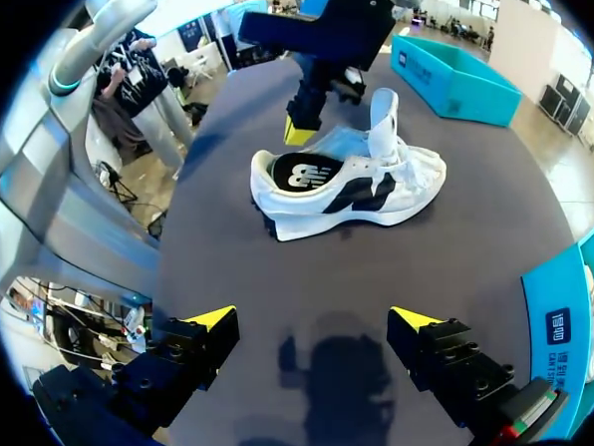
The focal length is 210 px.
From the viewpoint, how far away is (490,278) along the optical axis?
206 mm

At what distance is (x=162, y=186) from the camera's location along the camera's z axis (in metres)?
1.664

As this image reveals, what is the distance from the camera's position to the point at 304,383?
20.4 centimetres

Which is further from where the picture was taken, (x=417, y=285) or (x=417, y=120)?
(x=417, y=120)

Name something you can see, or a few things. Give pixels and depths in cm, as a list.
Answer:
- shoe [365, 184]: 23.4 cm

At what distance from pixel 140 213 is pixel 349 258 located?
6.767ft

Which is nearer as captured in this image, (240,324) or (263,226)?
(240,324)

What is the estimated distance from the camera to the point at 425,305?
0.219 m

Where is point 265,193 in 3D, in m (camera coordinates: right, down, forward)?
(-0.036, -0.034, 0.235)

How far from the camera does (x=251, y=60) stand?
111.41 inches

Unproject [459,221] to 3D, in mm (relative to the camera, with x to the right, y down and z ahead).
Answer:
(258, -7, 260)

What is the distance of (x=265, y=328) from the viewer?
24.7 cm

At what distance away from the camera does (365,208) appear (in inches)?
10.21

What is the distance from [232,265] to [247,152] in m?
0.241

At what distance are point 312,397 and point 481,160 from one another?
1.753 feet

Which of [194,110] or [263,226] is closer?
[263,226]

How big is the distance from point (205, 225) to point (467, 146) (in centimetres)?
56.6

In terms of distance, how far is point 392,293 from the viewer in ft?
0.778
